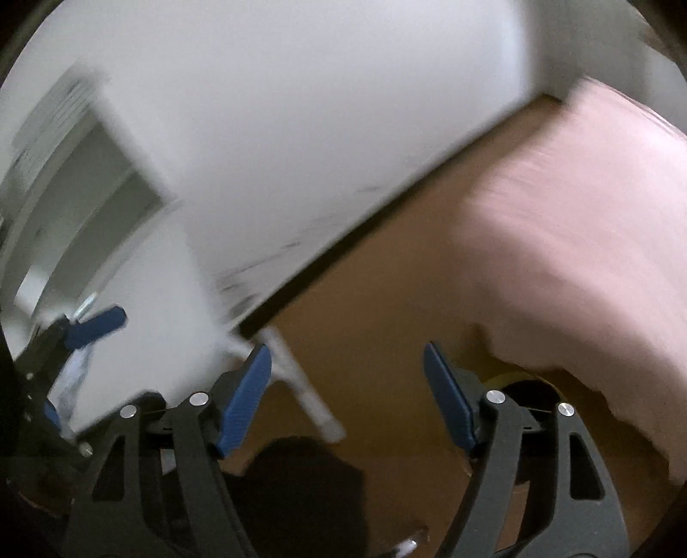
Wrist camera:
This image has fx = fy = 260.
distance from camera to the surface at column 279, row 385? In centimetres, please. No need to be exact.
81

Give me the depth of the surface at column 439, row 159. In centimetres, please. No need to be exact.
110

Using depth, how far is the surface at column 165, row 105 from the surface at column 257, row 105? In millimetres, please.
252

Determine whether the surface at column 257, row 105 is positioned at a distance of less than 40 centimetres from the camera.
Nope.

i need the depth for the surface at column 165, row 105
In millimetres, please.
424

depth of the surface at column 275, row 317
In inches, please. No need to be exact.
40

